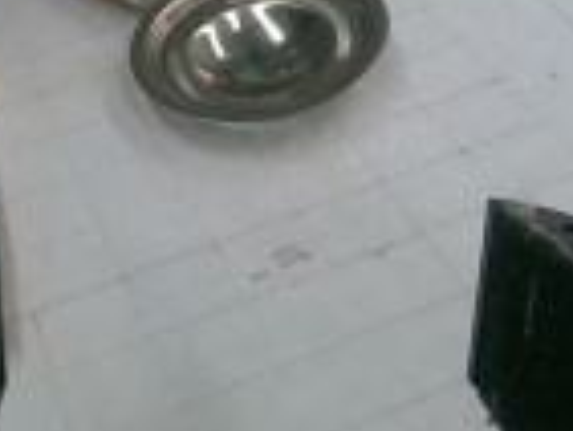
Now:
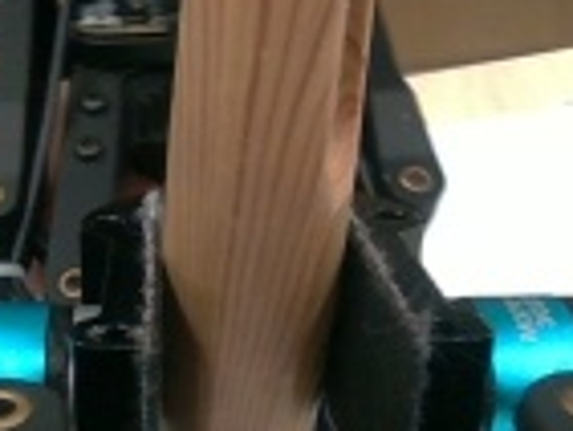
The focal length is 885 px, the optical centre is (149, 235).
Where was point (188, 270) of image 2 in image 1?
moved
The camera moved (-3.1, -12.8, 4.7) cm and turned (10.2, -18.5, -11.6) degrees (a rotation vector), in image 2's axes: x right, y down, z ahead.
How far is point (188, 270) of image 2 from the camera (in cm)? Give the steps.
In image 1: it moved, so can't triangulate
Depth ≈ 9.2 cm
